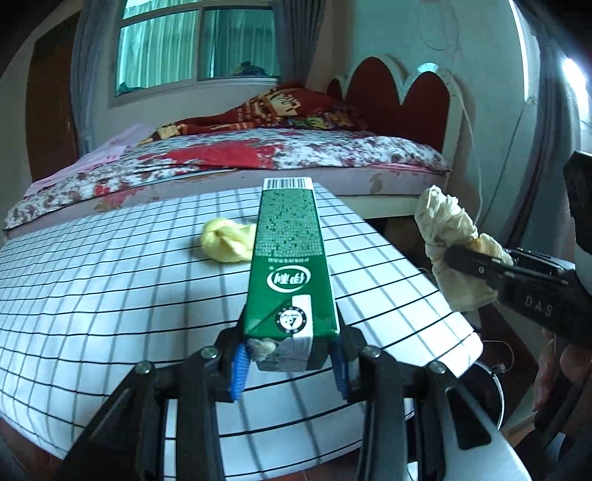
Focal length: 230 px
<question>The spot at pixel <339, 352> nearer to the lens than the spot at pixel <447, 213>? Reply YES or NO.</question>
<answer>YES</answer>
<question>Tell me if the spot at pixel <217, 248> is nearer to the camera than 10 cm. Reply YES or NO.</question>
<answer>NO</answer>
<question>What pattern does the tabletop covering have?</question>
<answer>It has a grid of dark lines on a white background.</answer>
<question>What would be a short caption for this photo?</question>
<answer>Gripper holding a green carton in a bedroom</answer>
<question>camera to the spot at pixel <415, 339> distance pls
Round it.</question>
<answer>19 cm</answer>
<question>Give the depth of the yellow crumpled wad located at <225, 240> relative to the camera. Round it.</question>
<answer>27 cm</answer>
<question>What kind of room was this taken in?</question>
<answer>It was taken in a bedroom, with a bed and a curtained window in the background.</answer>
